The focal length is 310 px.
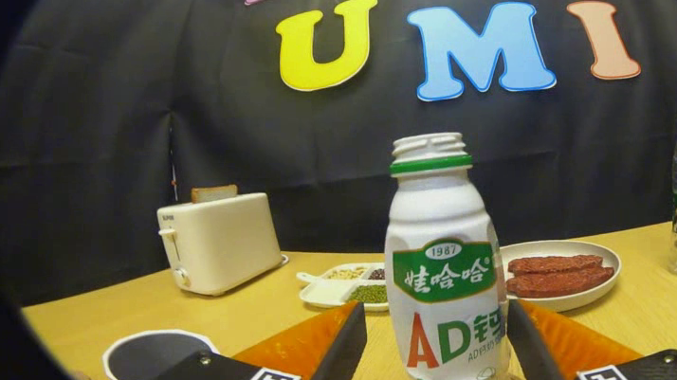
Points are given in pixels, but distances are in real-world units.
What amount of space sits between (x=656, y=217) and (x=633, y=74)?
476 mm

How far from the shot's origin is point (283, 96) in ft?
2.924

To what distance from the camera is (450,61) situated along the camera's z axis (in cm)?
69.0

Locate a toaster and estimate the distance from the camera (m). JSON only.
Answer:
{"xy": [217, 243], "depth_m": 0.529}

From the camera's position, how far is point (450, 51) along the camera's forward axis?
0.687 m

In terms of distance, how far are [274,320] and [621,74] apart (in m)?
0.995

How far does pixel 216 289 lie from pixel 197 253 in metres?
0.077

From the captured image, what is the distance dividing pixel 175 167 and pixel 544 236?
4.196 ft

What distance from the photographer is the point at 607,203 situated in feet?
1.843

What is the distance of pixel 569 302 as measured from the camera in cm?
21.9

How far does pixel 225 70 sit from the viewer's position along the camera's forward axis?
993 millimetres

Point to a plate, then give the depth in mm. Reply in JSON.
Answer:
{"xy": [592, 294], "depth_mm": 209}

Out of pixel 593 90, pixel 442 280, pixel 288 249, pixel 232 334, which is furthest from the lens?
pixel 288 249

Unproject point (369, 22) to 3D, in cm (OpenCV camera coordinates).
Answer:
(5.0, -54.5, 77.1)

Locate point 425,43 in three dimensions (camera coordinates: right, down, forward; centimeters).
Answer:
(20.1, -44.5, 71.2)

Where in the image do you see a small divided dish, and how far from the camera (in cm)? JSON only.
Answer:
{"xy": [346, 286], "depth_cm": 42.5}

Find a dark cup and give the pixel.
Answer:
(157, 354)

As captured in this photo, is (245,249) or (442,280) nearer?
(442,280)

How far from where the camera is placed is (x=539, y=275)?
0.270 m

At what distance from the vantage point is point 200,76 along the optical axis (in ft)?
3.439

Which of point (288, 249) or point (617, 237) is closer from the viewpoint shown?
point (617, 237)
